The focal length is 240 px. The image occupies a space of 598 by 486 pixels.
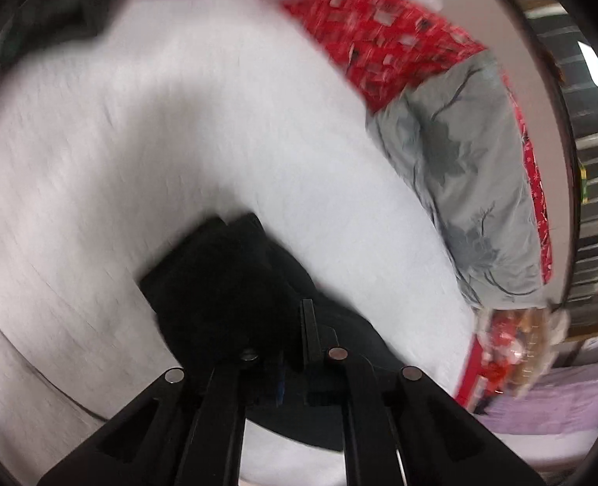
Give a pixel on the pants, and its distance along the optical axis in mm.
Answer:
(221, 289), 158 mm

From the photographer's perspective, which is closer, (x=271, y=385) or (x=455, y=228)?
(x=271, y=385)

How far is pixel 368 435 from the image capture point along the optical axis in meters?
0.042

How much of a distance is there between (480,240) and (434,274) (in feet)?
0.432

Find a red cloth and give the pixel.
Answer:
(381, 39)

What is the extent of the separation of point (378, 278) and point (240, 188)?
20.9 cm

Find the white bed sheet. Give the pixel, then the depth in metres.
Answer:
(186, 145), 0.178 metres

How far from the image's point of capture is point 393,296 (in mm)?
325

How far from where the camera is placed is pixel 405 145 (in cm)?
36.2

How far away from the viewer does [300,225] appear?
0.239 meters

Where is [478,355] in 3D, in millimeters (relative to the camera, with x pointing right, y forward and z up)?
(740, 698, -452)

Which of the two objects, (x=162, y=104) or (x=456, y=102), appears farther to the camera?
(x=456, y=102)

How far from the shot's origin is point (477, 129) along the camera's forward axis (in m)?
0.259

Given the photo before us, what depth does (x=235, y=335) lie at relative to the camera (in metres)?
0.157

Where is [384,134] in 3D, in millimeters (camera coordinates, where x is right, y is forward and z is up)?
(146, 363, 185)

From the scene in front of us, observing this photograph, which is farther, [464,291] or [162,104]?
[464,291]

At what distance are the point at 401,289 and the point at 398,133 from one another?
25.7 centimetres

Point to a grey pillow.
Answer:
(471, 184)

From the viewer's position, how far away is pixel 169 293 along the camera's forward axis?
14.2cm

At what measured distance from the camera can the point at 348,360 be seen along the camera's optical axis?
0.237 ft

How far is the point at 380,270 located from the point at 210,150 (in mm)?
253
